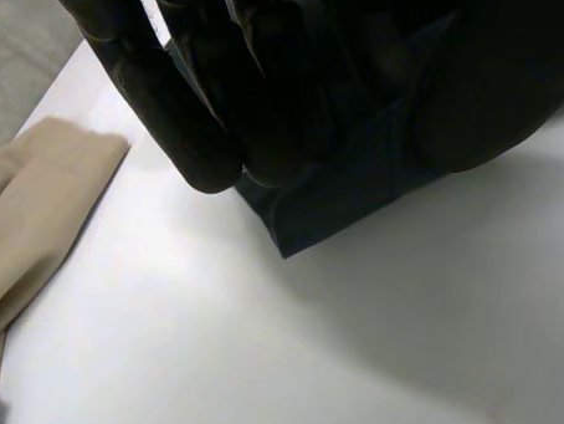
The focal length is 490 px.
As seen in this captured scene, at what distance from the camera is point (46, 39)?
1.689 feet

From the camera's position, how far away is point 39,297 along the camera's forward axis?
0.25 meters

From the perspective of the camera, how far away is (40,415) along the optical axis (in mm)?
201

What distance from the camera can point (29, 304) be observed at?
0.832 feet

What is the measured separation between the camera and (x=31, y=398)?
0.21 meters

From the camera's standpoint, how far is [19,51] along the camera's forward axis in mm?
501

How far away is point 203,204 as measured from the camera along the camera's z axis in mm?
212
